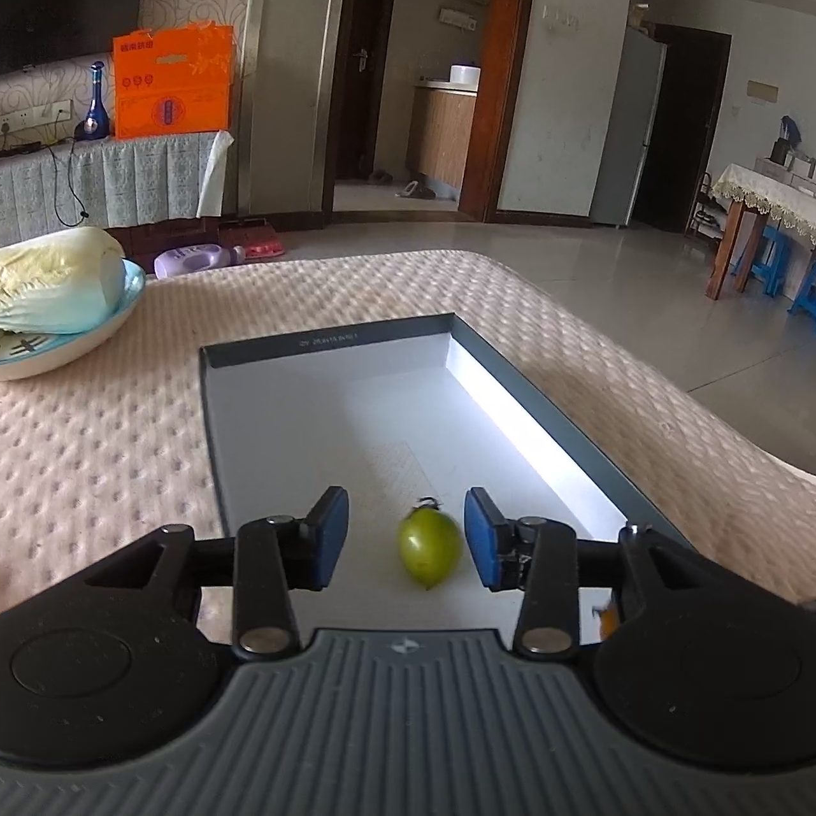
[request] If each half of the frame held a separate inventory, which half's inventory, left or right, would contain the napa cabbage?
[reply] Left
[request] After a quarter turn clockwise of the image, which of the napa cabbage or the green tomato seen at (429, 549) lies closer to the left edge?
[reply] The green tomato
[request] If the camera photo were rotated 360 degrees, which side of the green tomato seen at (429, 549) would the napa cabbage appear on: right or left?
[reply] Left
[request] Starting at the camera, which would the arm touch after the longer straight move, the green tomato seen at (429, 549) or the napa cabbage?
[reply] The napa cabbage
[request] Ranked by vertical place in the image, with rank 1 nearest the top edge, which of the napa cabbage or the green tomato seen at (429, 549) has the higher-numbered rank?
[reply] The green tomato
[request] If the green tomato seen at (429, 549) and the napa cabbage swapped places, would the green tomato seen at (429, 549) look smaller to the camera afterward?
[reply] Yes
